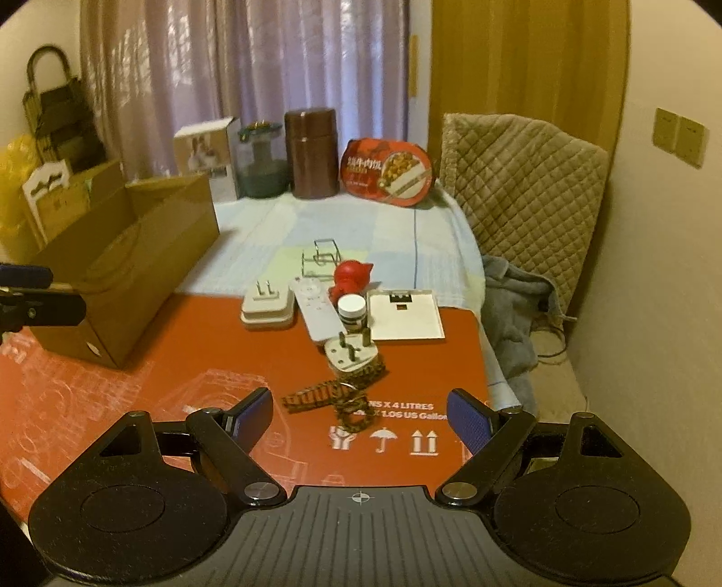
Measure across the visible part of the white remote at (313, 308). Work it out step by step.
Real size: about 3.9 cm
Endpoints: (302, 314), (330, 300)
Size in pixels = sqrt((330 - 302)^2 + (314 - 300)^2) = 31 px
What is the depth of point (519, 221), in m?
0.713
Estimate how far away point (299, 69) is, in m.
1.233
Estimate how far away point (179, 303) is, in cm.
44.5
